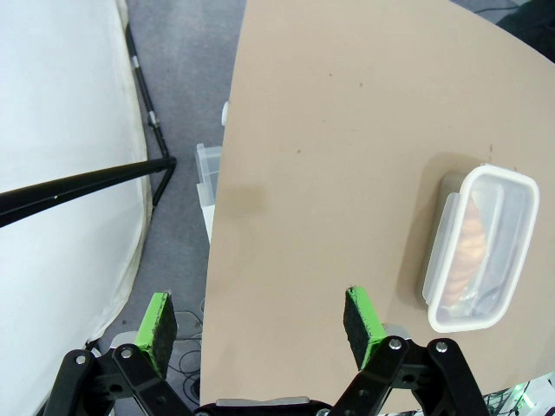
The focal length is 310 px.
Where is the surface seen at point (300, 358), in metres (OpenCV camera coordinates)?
(0.029, 0.184, 0.368)

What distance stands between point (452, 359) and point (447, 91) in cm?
31.5

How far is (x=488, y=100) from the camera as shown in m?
0.307

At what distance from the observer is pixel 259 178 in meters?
0.310

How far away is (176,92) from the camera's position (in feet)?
3.624

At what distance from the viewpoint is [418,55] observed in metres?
0.290

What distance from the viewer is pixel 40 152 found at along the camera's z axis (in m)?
0.568

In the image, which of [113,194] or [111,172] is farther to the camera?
[113,194]

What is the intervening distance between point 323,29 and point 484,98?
8.34 inches

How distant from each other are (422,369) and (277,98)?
0.870 feet

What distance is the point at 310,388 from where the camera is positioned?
38.3cm

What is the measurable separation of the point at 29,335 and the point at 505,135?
1.101 meters

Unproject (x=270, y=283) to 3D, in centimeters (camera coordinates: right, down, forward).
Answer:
(-0.7, 7.8, 33.8)

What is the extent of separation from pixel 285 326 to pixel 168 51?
1.126 meters

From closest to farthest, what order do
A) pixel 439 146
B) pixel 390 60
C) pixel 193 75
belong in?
pixel 390 60
pixel 439 146
pixel 193 75

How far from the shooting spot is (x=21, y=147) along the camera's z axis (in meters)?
0.499

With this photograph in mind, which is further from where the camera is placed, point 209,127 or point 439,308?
point 209,127

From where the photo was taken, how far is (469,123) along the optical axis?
1.026ft

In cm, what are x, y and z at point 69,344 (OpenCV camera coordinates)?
(-76.2, 48.4, 90.3)

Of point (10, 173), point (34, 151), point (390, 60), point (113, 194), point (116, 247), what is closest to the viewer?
point (390, 60)

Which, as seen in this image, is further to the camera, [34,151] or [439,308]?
[34,151]

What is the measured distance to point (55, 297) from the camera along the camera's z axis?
712 mm
